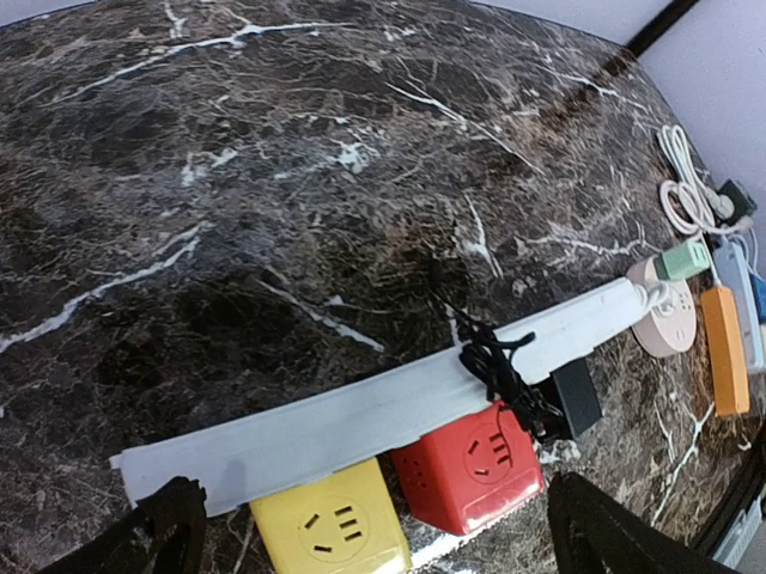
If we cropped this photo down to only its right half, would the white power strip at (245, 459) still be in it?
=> No
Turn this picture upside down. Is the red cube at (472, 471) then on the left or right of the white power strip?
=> Left
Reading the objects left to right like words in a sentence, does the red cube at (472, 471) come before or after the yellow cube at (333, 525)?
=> After
